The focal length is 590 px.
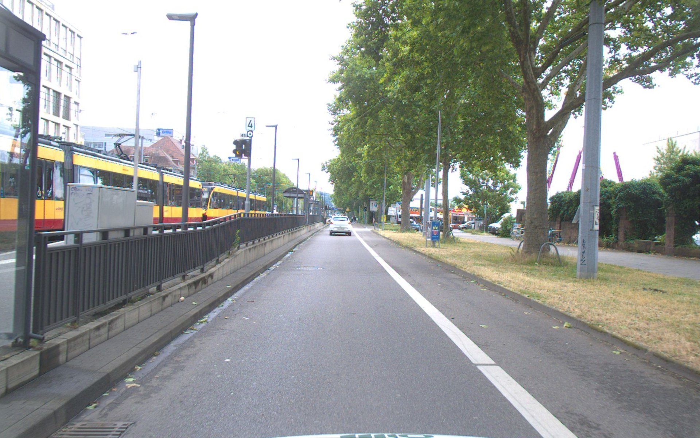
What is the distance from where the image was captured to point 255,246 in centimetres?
1788

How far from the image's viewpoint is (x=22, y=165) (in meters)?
4.87

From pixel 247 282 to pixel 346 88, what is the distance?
23333 mm

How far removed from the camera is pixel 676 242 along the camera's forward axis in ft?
88.8

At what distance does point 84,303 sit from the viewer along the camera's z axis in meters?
6.03

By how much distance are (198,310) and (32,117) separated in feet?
14.3

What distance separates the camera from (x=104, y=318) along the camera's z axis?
6645 mm

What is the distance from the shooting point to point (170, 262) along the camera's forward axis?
9.20 metres

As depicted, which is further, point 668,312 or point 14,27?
point 668,312

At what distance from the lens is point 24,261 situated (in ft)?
16.3

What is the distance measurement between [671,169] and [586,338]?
23.7 m

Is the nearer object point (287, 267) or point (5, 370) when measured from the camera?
point (5, 370)

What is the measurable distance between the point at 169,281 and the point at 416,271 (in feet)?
30.7

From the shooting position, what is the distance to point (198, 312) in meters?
8.59

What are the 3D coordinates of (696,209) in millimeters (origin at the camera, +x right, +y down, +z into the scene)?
(15331, -270, 26460)

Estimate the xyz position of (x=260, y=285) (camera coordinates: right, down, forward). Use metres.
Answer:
(-2.13, 1.50, 13.24)

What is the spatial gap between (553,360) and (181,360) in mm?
4035

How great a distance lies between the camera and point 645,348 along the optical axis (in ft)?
22.2

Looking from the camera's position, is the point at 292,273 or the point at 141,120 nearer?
the point at 141,120

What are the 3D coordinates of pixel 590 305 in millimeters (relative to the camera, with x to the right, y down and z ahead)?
(3906, 1424, 9788)

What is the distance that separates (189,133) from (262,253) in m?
9.38

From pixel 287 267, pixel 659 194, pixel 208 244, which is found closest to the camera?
pixel 208 244

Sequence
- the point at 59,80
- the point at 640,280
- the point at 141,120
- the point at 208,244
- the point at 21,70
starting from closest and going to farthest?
1. the point at 21,70
2. the point at 141,120
3. the point at 208,244
4. the point at 640,280
5. the point at 59,80
